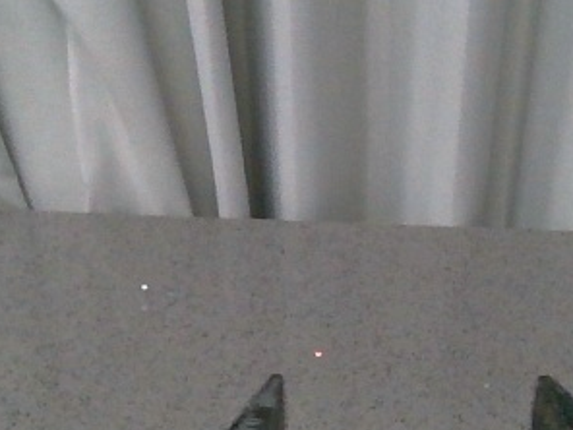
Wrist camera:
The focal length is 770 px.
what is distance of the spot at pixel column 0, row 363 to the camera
approximately 0.541 m
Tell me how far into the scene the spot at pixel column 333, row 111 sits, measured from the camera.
approximately 0.674 m
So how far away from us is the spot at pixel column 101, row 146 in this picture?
approximately 0.686 m
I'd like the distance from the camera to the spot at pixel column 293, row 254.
approximately 0.646 m
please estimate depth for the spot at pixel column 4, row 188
approximately 0.726 m
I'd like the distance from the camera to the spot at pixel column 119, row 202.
approximately 0.720 m
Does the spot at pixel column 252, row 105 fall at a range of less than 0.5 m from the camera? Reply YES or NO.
NO
